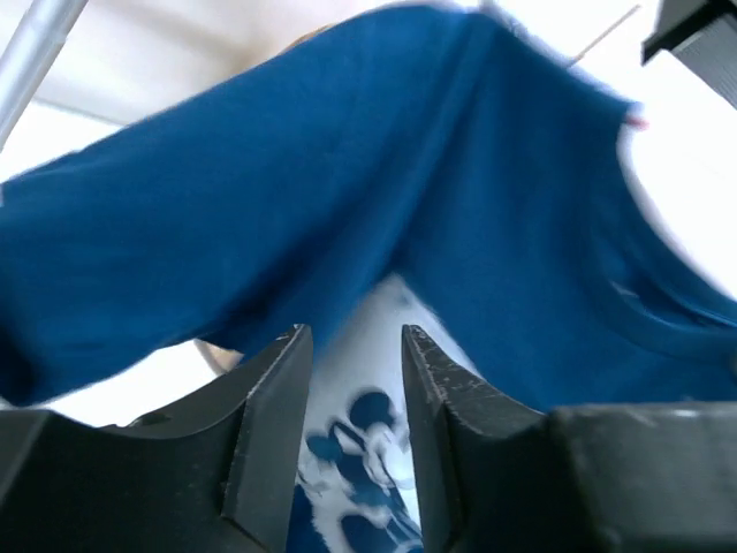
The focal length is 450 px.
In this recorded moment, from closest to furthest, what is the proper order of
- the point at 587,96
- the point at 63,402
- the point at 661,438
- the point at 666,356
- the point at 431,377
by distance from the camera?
the point at 661,438
the point at 431,377
the point at 587,96
the point at 666,356
the point at 63,402

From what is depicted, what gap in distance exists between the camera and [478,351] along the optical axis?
262 millimetres

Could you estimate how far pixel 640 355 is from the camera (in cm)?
25.8

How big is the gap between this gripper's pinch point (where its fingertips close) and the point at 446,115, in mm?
143

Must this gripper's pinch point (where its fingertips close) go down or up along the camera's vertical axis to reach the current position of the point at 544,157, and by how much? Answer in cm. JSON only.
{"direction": "up", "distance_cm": 8.5}

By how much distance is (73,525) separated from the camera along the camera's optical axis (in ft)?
0.126

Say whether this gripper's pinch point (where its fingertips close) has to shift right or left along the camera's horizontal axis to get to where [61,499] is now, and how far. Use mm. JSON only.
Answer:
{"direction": "left", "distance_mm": 20}

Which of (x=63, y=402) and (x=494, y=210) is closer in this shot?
(x=494, y=210)

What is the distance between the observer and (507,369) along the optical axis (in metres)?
0.262

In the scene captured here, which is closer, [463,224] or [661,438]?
[661,438]

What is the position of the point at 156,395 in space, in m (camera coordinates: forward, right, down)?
(0.478, -0.230, 0.120)

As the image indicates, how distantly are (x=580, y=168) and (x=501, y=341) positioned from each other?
4.12 inches

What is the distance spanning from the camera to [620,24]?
4.426 feet

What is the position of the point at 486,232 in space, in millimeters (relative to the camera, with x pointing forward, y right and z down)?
(252, 64, -28)

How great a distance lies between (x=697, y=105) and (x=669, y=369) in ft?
5.875

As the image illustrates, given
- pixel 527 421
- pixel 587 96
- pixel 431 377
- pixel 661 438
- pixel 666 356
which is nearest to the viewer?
pixel 661 438

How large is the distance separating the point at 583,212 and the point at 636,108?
57 millimetres

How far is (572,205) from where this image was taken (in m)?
0.248

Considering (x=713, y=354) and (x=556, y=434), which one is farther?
(x=713, y=354)

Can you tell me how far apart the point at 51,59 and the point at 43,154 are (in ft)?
1.015

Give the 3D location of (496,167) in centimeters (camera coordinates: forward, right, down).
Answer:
(24.7, 6.9, -6.3)

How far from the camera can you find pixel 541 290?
25.7 cm

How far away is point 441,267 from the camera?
0.843ft

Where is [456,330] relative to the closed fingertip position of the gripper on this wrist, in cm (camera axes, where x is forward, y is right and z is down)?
(11.2, 5.5, 1.1)

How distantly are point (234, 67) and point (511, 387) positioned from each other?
0.685 m

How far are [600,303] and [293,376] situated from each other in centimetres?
20.5

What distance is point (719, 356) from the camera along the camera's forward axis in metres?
0.255
